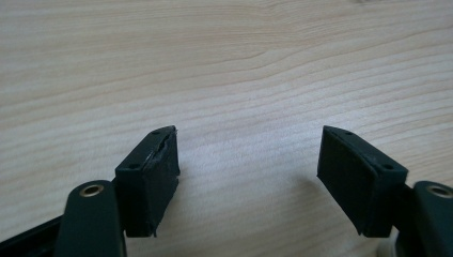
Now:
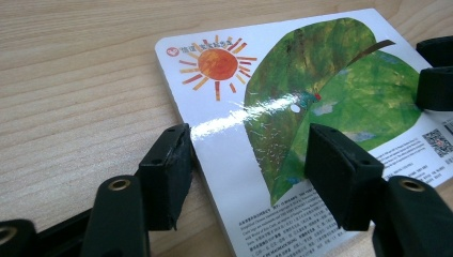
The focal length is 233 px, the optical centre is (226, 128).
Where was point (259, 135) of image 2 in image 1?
out of view
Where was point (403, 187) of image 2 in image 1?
on the gripper
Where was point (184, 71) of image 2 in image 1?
out of view
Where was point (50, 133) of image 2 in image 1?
[389, 100]
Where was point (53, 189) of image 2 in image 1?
[413, 139]
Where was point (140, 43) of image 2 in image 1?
[415, 39]
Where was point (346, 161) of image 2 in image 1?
on the gripper
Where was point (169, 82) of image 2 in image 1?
out of view
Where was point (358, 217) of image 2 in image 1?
on the gripper
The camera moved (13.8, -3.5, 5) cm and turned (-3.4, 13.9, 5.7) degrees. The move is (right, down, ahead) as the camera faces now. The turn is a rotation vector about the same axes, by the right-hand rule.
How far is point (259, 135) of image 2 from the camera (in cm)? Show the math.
Same point in image 1: out of view, so can't triangulate
Depth by eye: about 10.1 cm
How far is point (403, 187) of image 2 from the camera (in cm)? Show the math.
Same point in image 1: it moves with the camera, so can't triangulate
Depth by eye: about 6.1 cm
